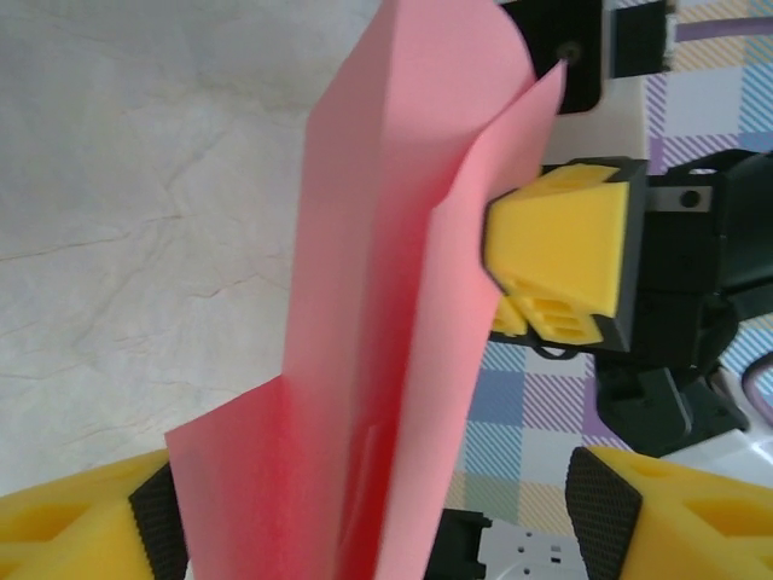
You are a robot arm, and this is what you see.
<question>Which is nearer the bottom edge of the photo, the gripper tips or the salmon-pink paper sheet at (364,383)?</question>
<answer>the gripper tips</answer>
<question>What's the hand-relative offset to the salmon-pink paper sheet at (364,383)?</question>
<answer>left: 0.4 cm / up: 1.7 cm / forward: 0.6 cm</answer>
